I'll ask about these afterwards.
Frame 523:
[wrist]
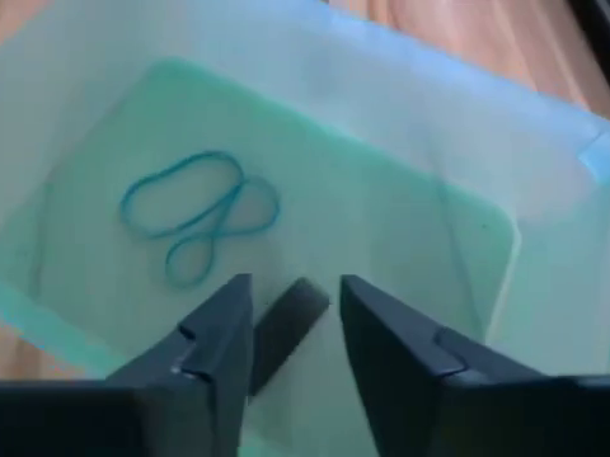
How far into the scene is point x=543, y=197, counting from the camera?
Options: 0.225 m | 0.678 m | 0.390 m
0.225 m
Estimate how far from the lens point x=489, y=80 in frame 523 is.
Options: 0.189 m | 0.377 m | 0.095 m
0.189 m
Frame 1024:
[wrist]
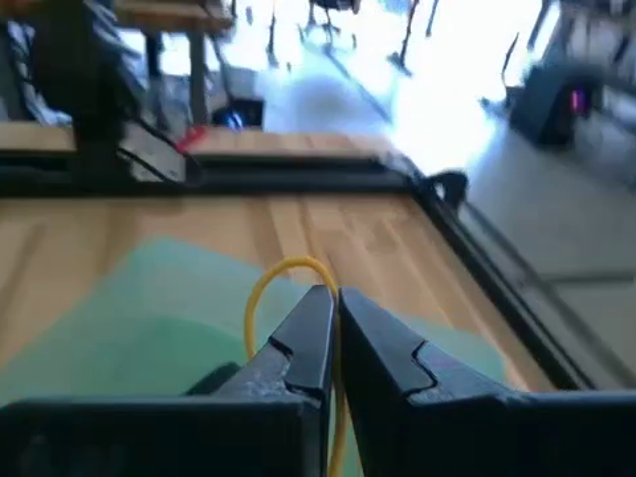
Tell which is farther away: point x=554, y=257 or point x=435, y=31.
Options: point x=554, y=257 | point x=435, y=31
point x=435, y=31
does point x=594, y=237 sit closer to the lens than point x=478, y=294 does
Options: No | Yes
No
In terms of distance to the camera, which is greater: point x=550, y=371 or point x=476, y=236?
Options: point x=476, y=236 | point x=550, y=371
point x=476, y=236
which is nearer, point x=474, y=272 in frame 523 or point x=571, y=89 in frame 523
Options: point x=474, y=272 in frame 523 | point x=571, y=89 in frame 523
point x=474, y=272 in frame 523
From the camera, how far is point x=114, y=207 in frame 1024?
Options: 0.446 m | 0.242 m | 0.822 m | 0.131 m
0.446 m
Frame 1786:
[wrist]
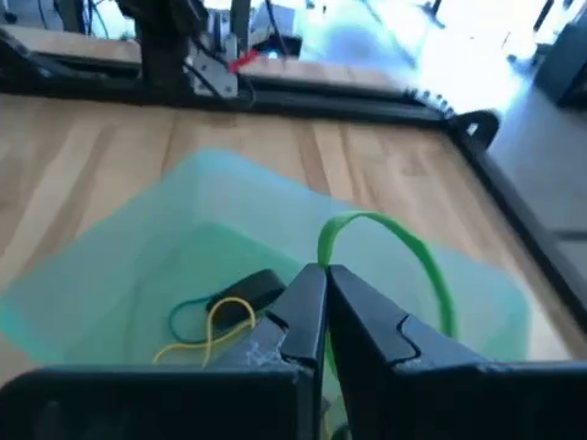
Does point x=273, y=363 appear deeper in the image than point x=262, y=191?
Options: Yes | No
No
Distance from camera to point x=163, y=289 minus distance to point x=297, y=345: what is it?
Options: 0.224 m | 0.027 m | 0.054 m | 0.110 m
0.224 m
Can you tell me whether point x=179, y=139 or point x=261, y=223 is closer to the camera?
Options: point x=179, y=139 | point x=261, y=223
point x=261, y=223
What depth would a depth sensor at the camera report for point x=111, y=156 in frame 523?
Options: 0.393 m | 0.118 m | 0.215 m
0.215 m
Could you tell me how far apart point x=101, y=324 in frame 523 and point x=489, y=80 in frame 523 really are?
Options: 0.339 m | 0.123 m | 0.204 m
0.204 m
